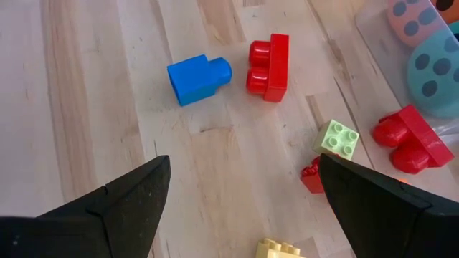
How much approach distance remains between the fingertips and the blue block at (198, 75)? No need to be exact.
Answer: 122 millimeters.
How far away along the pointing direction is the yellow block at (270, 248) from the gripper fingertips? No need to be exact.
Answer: 43 millimeters.
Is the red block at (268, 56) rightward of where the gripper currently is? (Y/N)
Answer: Y.
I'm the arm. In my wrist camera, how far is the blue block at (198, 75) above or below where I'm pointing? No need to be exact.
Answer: Up 25 millimeters.
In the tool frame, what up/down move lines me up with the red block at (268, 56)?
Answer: Up 40 millimeters.
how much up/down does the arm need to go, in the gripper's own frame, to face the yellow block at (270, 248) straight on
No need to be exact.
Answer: Down 99 millimeters.
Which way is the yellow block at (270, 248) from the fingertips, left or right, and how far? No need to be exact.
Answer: Right 22 millimeters.
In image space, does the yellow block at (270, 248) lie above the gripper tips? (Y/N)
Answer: N.
